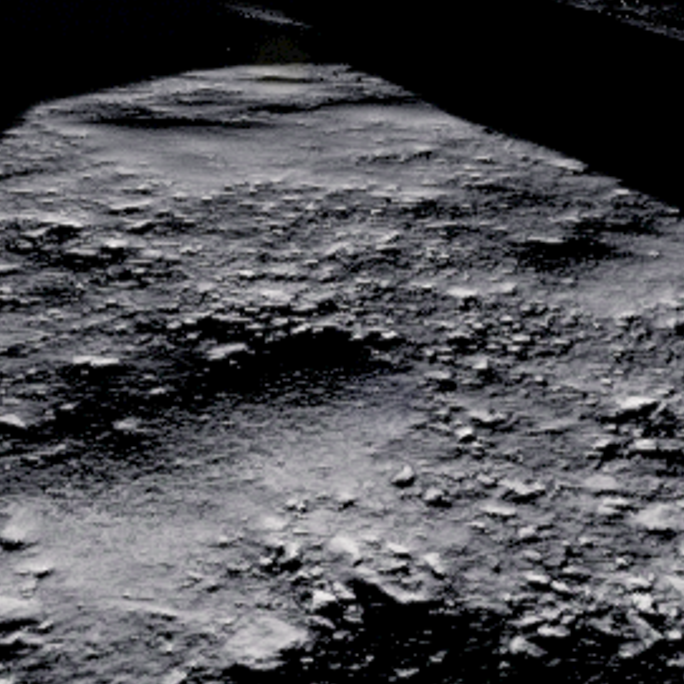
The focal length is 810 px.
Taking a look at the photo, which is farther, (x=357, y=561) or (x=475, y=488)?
(x=475, y=488)

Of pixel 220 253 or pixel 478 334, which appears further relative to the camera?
pixel 220 253

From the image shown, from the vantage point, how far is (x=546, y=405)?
6.85 ft

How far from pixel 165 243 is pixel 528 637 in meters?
2.01

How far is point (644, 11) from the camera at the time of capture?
4853cm

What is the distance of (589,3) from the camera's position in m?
53.9

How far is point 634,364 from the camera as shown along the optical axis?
90.2 inches

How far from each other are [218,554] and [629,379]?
1216mm

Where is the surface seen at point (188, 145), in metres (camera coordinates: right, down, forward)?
(-0.85, -1.10, 4.32)

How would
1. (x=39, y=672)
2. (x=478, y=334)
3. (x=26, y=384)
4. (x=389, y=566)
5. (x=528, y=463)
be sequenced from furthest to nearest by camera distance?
(x=478, y=334) > (x=26, y=384) > (x=528, y=463) > (x=389, y=566) > (x=39, y=672)

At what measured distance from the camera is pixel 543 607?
1.50 metres

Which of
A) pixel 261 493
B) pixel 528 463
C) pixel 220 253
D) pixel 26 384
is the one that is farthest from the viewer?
pixel 220 253

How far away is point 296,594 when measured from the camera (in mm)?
1507

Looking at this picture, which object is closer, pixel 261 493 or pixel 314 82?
pixel 261 493

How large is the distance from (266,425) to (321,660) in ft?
2.18

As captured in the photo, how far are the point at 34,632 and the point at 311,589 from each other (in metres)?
0.47

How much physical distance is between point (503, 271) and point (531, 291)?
0.18 metres

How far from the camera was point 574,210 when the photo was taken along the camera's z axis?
11.5 ft

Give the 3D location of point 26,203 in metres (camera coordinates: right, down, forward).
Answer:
(-1.34, -0.60, 3.33)

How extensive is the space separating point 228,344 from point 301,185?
62.4 inches

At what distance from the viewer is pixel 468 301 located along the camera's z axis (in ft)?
8.59

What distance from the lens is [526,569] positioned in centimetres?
158

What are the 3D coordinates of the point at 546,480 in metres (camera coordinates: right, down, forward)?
(0.44, 0.28, 1.82)
